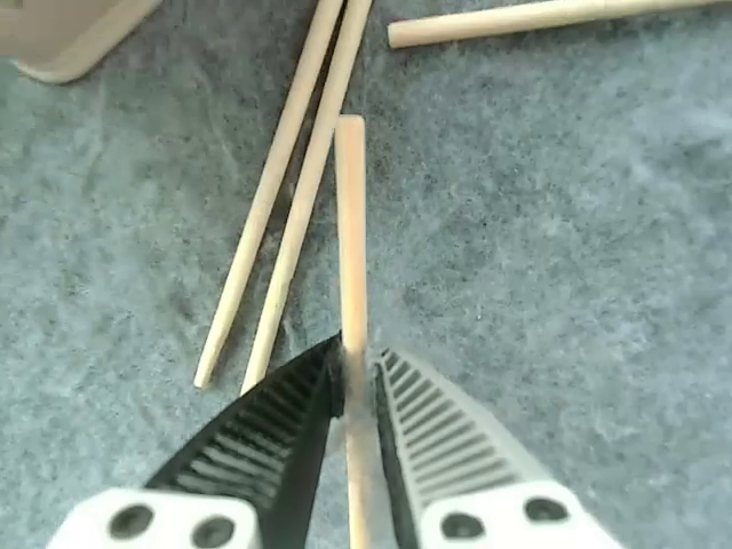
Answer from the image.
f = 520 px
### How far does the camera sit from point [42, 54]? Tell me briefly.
14.0 cm from the camera.

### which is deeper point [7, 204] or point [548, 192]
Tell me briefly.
Point [7, 204].

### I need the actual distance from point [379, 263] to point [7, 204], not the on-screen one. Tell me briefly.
12.2 cm or so.

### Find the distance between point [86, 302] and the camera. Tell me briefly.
I'd estimate 16.7 cm.

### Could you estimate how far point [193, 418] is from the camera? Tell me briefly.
Roughly 16.8 cm.

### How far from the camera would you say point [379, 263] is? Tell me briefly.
Estimated at 14.8 cm.

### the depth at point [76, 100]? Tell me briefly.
The camera is 15.6 cm from point [76, 100].

